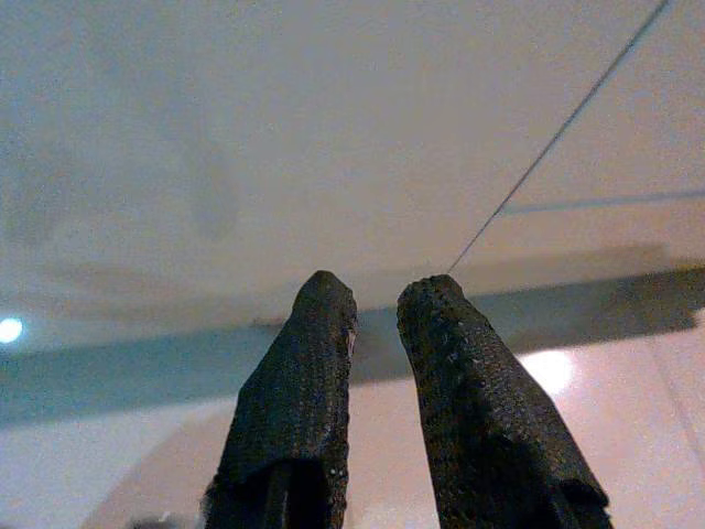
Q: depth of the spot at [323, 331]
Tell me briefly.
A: Around 7.6 cm.
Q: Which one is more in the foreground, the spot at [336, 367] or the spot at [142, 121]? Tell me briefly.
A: The spot at [336, 367] sits closer.
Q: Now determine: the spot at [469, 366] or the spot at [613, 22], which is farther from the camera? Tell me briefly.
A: The spot at [613, 22] is deeper.
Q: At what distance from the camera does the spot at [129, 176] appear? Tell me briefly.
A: That's 26.6 cm.
